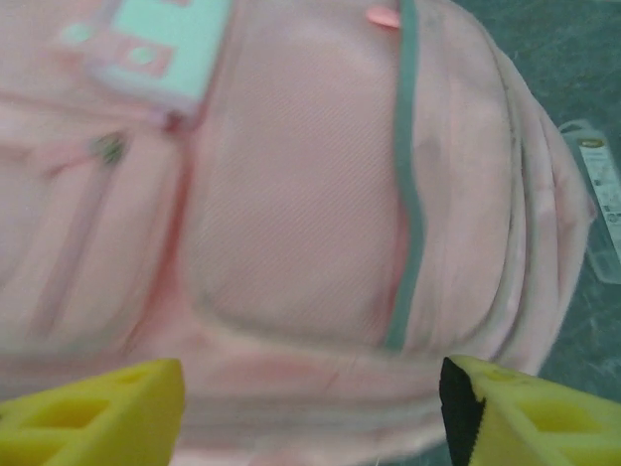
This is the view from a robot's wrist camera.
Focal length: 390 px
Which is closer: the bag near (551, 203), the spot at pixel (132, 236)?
It's the spot at pixel (132, 236).
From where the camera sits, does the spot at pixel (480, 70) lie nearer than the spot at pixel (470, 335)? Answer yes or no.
No.
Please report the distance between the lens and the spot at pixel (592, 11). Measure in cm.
It's roughly 41.1 cm from the lens.
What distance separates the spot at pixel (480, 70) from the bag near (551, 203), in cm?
They're about 8.8 cm apart.
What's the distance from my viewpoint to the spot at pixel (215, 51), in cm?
Roughly 21.7 cm from the viewpoint.
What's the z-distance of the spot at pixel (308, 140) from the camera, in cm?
20.7 cm from the camera.
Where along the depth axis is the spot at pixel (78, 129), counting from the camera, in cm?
Estimated at 19.7 cm.
